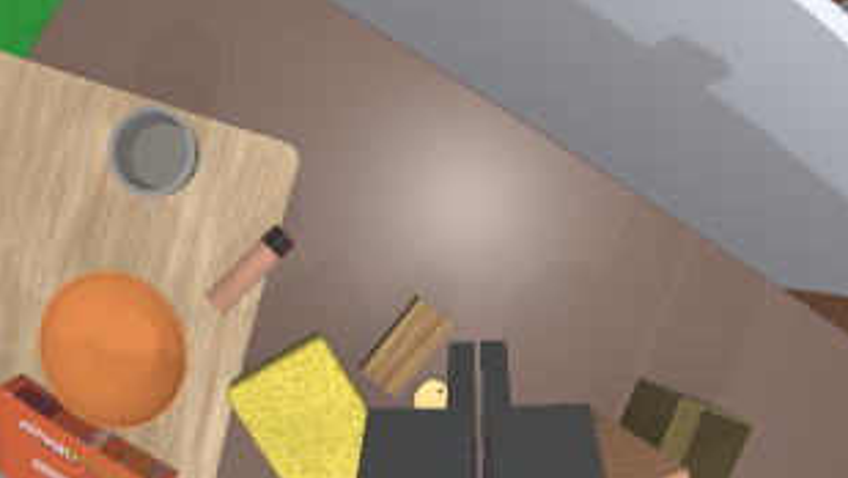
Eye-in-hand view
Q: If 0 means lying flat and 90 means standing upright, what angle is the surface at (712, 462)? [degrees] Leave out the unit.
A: 90
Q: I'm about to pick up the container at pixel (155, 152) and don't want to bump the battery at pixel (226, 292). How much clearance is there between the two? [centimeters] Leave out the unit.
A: 6
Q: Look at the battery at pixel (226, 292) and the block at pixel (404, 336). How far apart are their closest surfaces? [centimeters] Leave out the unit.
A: 8
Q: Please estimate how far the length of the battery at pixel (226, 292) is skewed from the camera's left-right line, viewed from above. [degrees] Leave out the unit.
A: 45
